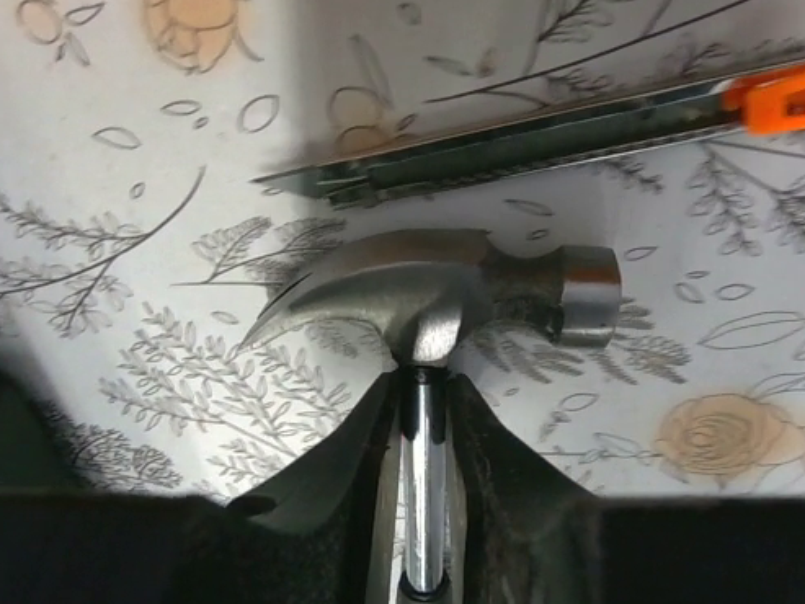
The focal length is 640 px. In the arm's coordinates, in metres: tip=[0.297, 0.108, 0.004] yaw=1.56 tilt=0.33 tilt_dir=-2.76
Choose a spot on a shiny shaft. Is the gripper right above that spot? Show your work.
Shiny shaft: pixel (423, 415)
Spot straight below the gripper: (424, 387)
Error right in the image ≈ 0.002 m
Error up in the image ≈ 0.002 m
Image right, in the arm's axes = (cos(yaw), sin(yaw)) = (cos(1.56), sin(1.56)) = (0.011, 1.000)
Image up, in the arm's axes = (-sin(yaw), cos(yaw)) = (-1.000, 0.011)
Move = error right × image right + error up × image up = 0.002 × (0.011, 1.000) + 0.002 × (-1.000, 0.011) = (-0.002, 0.002) m
Goal = tip + move = (0.297, 0.108) + (-0.002, 0.002) = (0.295, 0.110) m
Length of the move = √((-0.002)² + 0.002²) = 0.003 m
Lined up (within 0.02 m)? 0.003 < 0.02, so yes
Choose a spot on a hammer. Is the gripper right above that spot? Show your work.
Hammer: pixel (426, 288)
Spot straight below the gripper: (424, 387)
Error right in the image ≈ 0.002 m
Error up in the image ≈ 0.032 m
Image right, in the arm's axes = (cos(yaw), sin(yaw)) = (cos(1.56), sin(1.56)) = (0.011, 1.000)
Image up, in the arm's axes = (-sin(yaw), cos(yaw)) = (-1.000, 0.011)
Move = error right × image right + error up × image up = 0.002 × (0.011, 1.000) + 0.032 × (-1.000, 0.011) = (-0.032, 0.002) m
Goal = tip + move = (0.297, 0.108) + (-0.032, 0.002) = (0.265, 0.110) m
Length of the move = √((-0.032)² + 0.002²) = 0.032 m
Lined up (within 0.02 m)? 0.032 ≥ 0.02, so no
